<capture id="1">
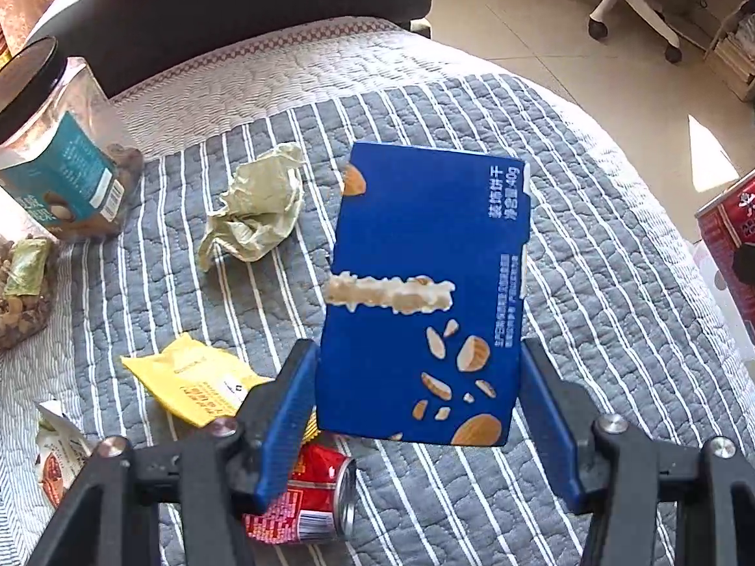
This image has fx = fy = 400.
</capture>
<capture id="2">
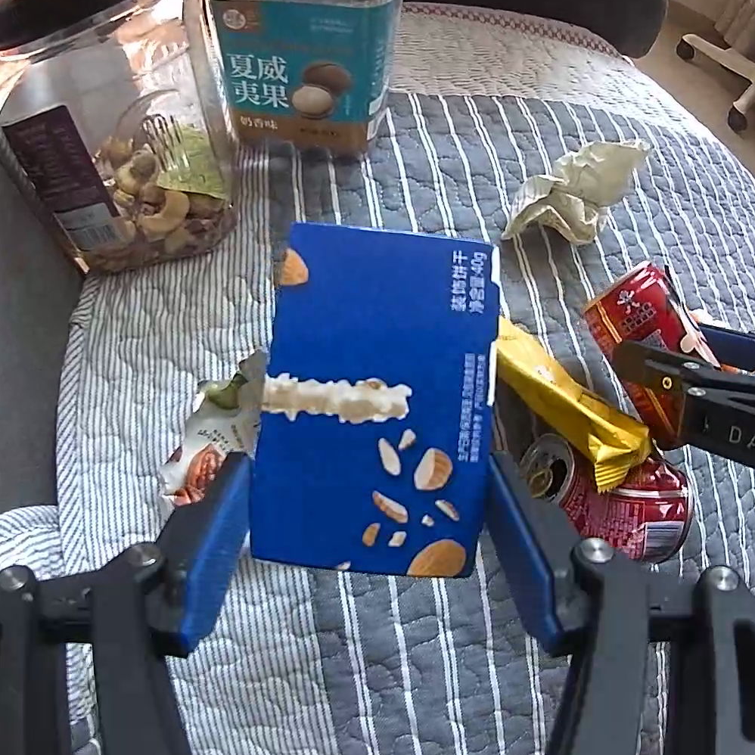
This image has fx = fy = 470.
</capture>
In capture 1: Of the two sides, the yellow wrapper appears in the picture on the left.
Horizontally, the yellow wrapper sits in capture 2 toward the right.
